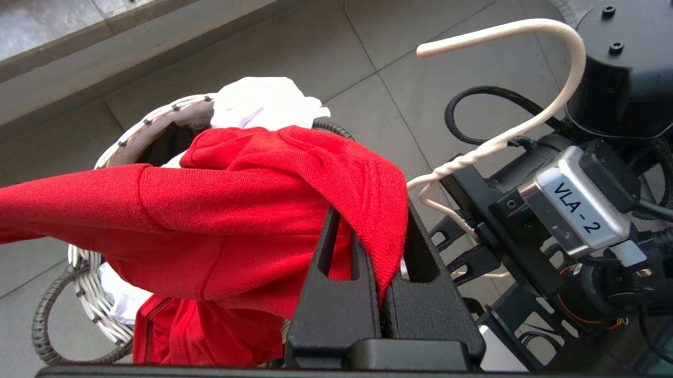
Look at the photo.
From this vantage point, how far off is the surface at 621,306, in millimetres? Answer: Around 451 mm.
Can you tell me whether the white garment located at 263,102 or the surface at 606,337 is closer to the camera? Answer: The white garment located at 263,102 is closer to the camera.
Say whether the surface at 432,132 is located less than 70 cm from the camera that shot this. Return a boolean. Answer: False
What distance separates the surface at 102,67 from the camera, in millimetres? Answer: The surface at 102,67 sits about 620 mm away.
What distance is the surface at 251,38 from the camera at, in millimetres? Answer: Looks like 810 mm.
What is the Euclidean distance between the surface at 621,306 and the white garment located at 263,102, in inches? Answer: Roughly 21.6 in in a straight line.
